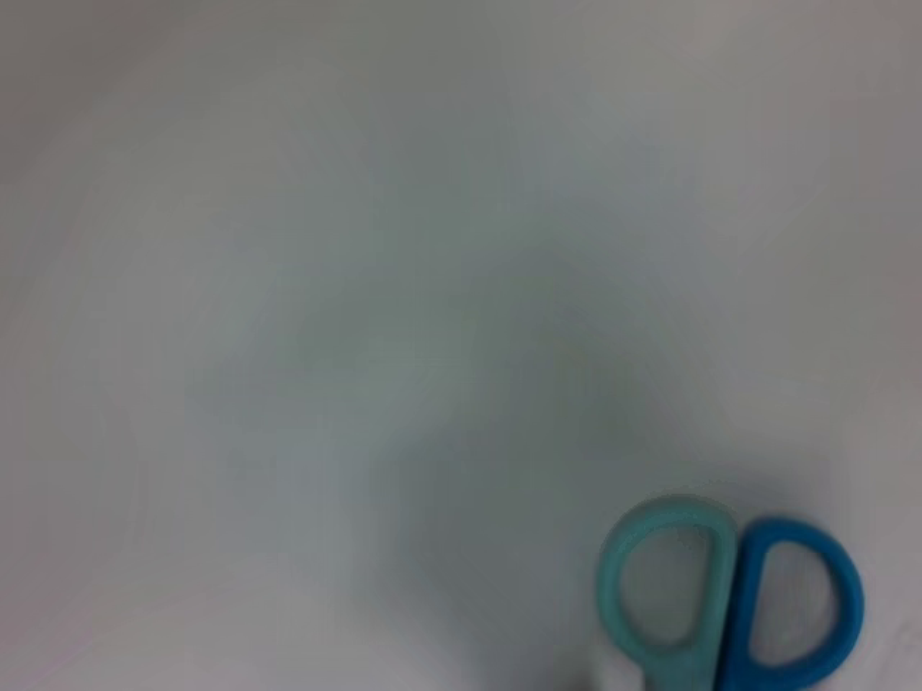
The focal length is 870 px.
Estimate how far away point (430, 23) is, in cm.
17.8
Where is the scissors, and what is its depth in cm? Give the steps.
Pixel: (712, 658)
Endpoints: (597, 593), (862, 593)
Span in pixels = 862 - 597 = 265 px
Physical span ≈ 5.2 cm
Distance from the camera = focal length * physical span / span in pixels = 870 * 5.2 / 265 = 17.1 cm
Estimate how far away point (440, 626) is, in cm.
18.2
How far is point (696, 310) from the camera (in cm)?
17.7
